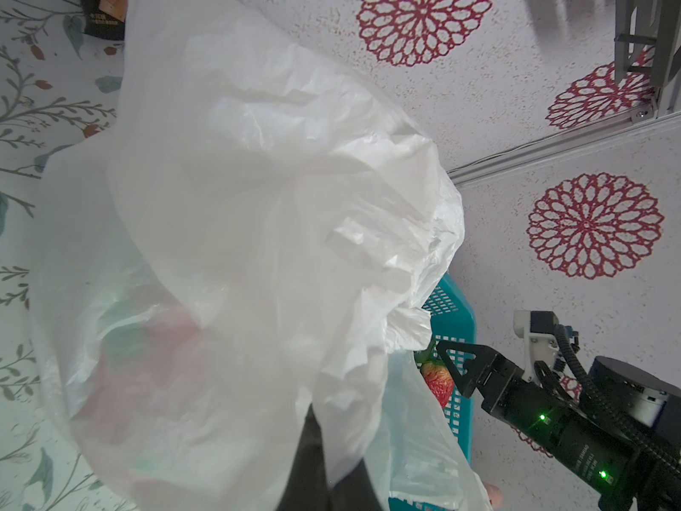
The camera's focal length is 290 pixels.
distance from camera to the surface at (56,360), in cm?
18.8 centimetres
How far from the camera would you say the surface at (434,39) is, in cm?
41.1 centimetres
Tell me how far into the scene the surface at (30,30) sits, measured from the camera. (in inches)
8.2 inches
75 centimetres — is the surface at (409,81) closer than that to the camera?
yes
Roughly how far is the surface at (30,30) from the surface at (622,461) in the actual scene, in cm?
61.1 centimetres
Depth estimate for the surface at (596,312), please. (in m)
0.582 metres
